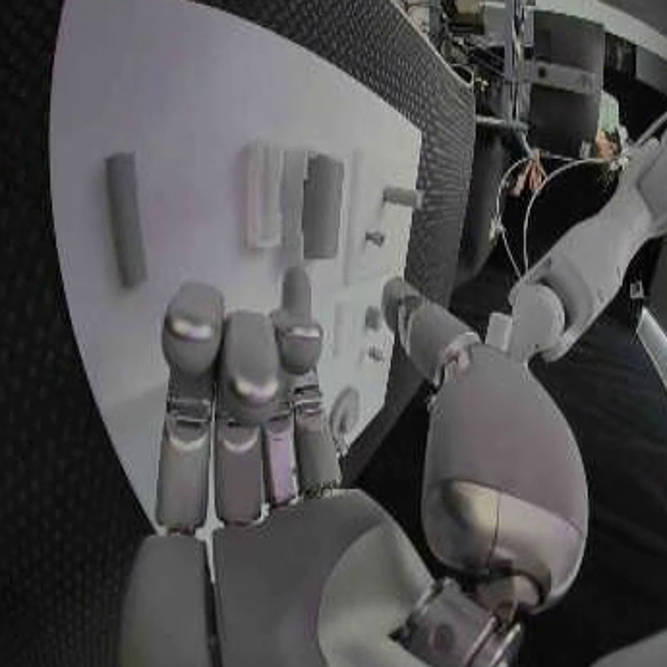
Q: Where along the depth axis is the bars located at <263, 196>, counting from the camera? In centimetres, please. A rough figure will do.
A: The bars located at <263, 196> sits about 17 centimetres away.
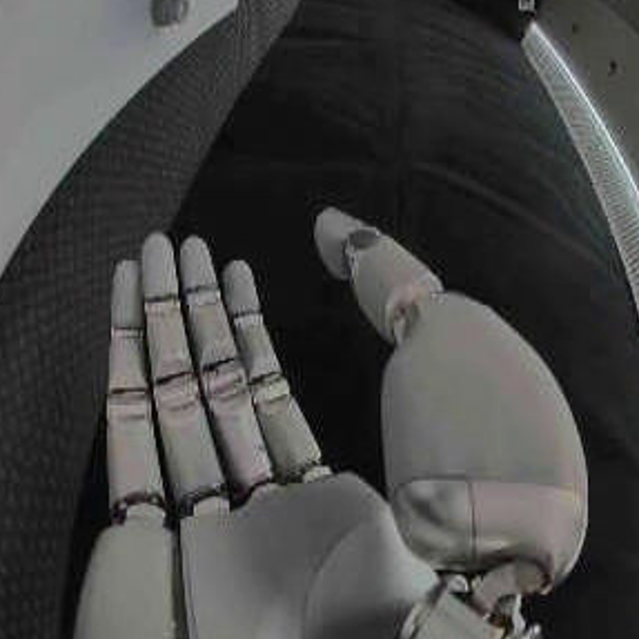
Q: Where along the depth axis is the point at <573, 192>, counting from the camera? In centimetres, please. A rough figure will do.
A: The point at <573, 192> sits about 115 centimetres away.
